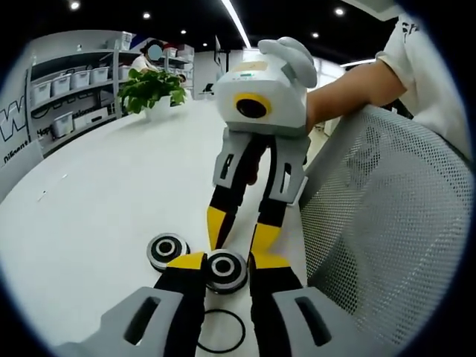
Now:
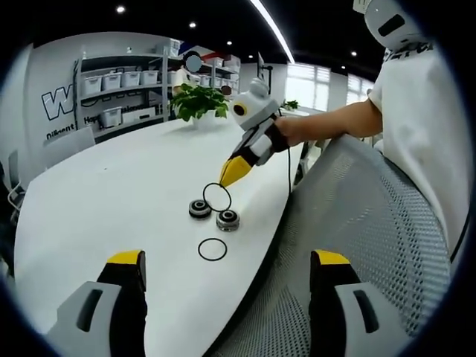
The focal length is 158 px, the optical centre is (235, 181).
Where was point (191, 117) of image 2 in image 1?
[142, 107]
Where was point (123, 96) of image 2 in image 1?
[74, 100]
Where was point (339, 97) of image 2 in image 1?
hidden
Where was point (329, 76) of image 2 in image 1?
hidden
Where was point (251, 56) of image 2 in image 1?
[205, 44]
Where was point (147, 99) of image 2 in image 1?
[99, 99]
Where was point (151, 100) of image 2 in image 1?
[103, 100]
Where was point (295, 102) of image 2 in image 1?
hidden
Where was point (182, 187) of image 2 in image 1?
[133, 210]
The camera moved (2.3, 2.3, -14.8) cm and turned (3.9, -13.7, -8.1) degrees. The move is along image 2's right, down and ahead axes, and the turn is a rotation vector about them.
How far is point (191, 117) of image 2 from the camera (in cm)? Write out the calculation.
Same point in image 1: (142, 107)
Lens distortion: too large to triangulate
Depth by eye: about 90.2 cm
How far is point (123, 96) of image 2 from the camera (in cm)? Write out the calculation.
Same point in image 1: (74, 100)
Lens distortion: too large to triangulate
Depth by eye: about 190.7 cm
